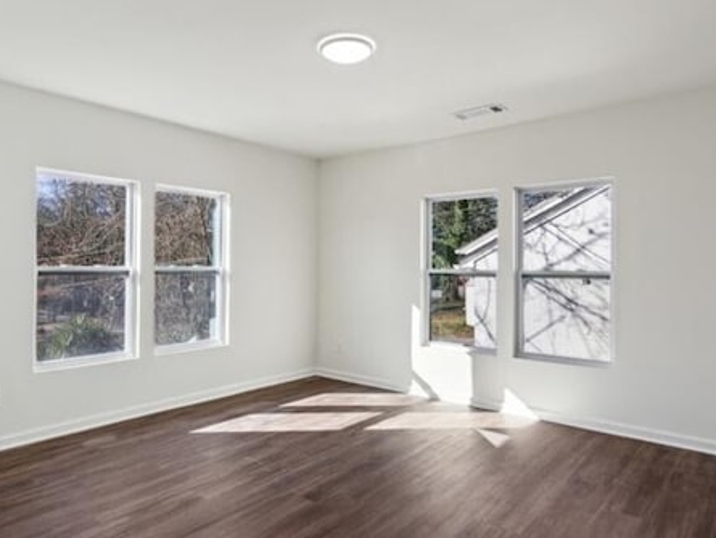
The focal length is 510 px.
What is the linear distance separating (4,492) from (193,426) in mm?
1413

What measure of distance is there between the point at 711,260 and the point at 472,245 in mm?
1899

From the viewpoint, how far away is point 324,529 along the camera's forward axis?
2537 millimetres

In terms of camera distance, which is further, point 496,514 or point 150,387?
point 150,387

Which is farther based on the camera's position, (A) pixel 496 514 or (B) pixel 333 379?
(B) pixel 333 379

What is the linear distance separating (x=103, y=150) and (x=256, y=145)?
64.6 inches

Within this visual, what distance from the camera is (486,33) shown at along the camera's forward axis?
111 inches

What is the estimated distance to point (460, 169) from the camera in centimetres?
491

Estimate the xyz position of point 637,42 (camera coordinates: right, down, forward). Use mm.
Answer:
(1592, -1289, 2964)

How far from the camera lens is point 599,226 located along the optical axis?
4.23m

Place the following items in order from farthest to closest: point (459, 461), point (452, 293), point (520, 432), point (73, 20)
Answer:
point (452, 293), point (520, 432), point (459, 461), point (73, 20)

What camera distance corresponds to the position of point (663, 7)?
101 inches

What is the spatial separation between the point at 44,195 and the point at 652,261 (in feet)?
15.1

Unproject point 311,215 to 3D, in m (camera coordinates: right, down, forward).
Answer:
(-0.55, -0.63, 5.99)

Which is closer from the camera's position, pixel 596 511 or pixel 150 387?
pixel 596 511

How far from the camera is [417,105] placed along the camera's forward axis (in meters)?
4.07

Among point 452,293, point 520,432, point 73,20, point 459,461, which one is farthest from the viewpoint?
point 452,293

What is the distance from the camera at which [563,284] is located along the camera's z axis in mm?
4412

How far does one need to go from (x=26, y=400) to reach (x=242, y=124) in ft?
9.16

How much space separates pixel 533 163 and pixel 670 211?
1111 millimetres

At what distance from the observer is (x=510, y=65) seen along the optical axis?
327cm

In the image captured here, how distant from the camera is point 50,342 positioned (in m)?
3.82

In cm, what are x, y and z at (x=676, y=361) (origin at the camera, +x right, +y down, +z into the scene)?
(230, 67, 381)
